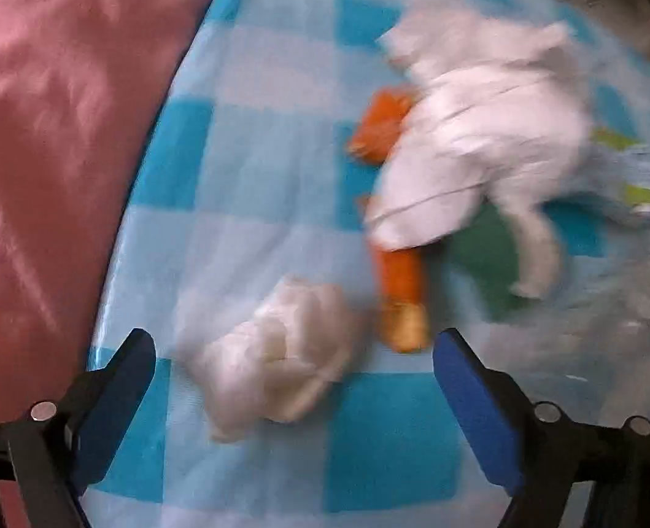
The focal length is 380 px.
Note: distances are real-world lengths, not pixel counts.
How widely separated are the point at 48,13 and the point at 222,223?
141mm

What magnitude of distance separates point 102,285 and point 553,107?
0.630ft

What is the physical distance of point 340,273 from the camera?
0.482 feet

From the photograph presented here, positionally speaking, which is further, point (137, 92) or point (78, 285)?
point (137, 92)

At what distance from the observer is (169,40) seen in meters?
0.158

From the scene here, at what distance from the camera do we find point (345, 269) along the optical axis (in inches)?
5.81

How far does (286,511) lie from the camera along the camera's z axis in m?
0.116

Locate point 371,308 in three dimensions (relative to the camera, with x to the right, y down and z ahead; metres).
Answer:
(0.018, 0.017, 0.146)

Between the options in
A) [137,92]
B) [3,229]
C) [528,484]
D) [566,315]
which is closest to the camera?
[528,484]

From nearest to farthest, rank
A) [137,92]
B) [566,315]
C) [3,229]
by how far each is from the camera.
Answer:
[3,229]
[137,92]
[566,315]

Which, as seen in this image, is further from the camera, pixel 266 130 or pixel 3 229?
pixel 266 130

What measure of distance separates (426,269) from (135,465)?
0.451ft

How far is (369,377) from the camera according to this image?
0.138 m

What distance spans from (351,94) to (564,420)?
0.164 metres

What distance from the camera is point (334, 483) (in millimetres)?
123

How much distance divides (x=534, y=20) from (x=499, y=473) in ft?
1.140

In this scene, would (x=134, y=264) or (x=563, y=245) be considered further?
(x=563, y=245)

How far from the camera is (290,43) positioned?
0.175 meters

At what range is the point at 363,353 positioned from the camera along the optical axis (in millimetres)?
140

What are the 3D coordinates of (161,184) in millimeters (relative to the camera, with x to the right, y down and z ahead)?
(-65, -31, 139)

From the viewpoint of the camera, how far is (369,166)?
163 millimetres

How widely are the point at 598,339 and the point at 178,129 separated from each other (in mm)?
239

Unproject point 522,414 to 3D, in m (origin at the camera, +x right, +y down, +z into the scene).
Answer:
(0.046, 0.035, 0.074)
